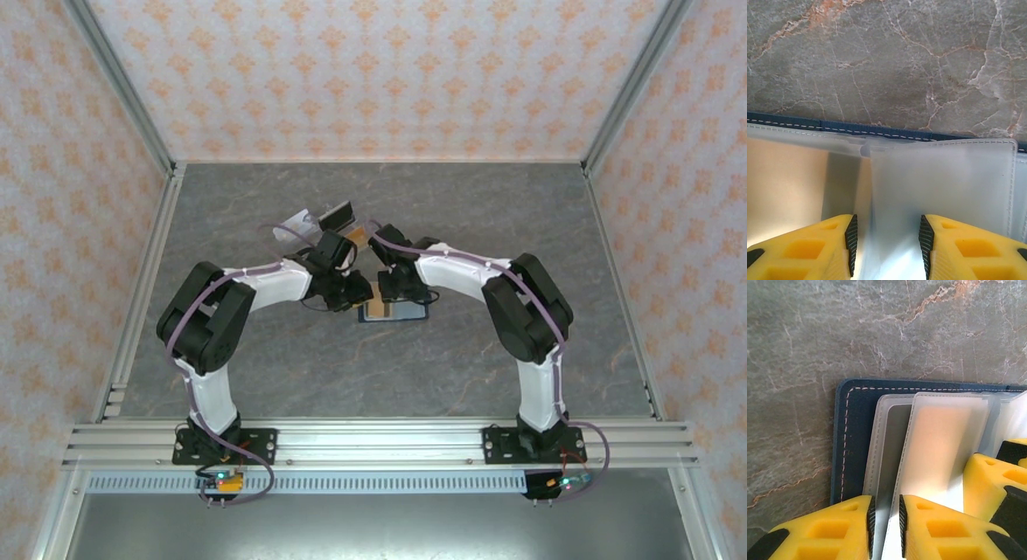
**Question:** Need to align with the tan-orange credit card at pixel 776,181: what's my horizontal and vertical correction, in inches? Positive means left and up.
**Answer:** 1.8, 0.6

**Question:** What distance is the tan-orange credit card at pixel 776,181 from the camera at, in inches?
**Answer:** 3.7

